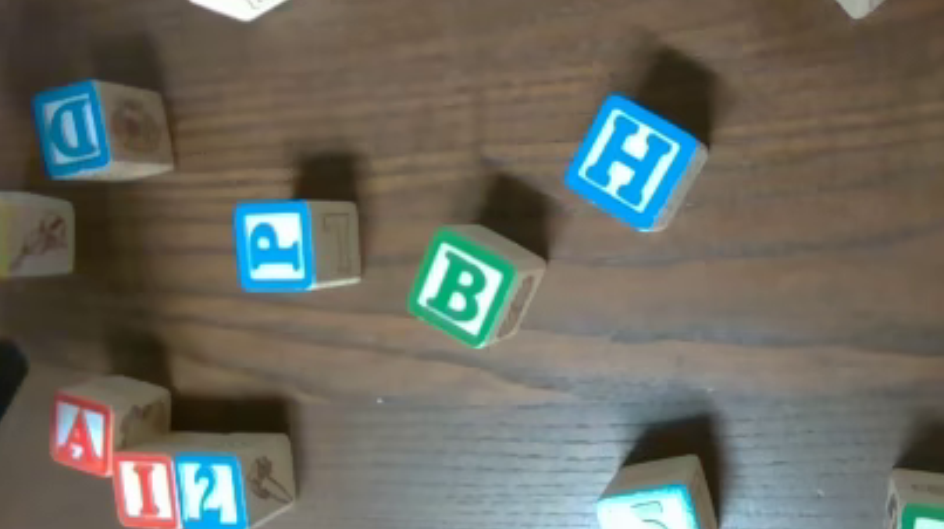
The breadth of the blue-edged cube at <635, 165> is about 3 cm.
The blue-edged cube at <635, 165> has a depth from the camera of 22 cm.
